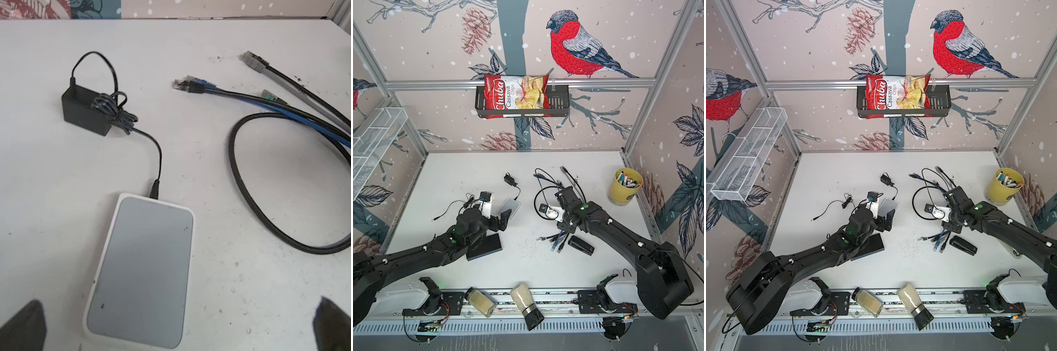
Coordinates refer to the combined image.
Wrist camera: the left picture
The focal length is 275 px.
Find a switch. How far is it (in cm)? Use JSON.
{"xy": [141, 271], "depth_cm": 20.6}
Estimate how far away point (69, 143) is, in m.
0.29
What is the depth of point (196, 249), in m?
0.25
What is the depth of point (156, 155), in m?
0.30
